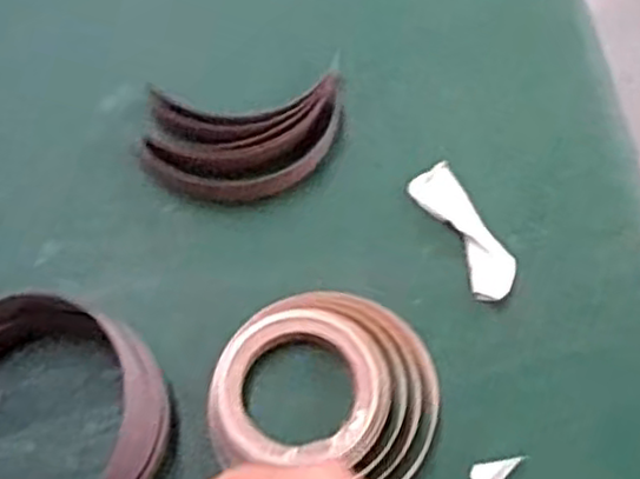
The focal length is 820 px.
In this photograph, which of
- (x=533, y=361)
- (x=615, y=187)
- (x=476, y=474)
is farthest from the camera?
(x=615, y=187)

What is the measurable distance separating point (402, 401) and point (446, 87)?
0.872 ft

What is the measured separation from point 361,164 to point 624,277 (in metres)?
0.214

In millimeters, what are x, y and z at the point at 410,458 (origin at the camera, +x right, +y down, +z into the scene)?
(58, 138, 516)

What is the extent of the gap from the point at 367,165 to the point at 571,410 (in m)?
0.230

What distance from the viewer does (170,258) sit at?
59.4 cm

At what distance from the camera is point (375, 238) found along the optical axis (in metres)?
0.597

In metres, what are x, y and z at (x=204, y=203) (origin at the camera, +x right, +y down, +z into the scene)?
(-0.083, -0.027, 0.609)

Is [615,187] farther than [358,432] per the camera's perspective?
Yes

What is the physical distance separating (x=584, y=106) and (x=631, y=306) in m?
0.175

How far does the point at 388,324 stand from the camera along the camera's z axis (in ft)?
1.788

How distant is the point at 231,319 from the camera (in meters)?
0.565

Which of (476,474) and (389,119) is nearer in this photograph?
(476,474)

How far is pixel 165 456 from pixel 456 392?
0.195 m

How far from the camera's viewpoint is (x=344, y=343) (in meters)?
0.539

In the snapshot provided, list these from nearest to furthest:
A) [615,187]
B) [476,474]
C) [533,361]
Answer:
[476,474] → [533,361] → [615,187]

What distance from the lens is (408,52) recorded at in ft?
2.243

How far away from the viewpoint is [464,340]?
0.571 m

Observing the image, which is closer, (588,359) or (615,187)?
(588,359)

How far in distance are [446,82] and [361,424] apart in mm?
290

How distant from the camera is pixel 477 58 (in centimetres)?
67.6

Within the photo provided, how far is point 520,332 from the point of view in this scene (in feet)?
1.870

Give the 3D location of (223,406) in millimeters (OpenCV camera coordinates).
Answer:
(-60, 106, 528)
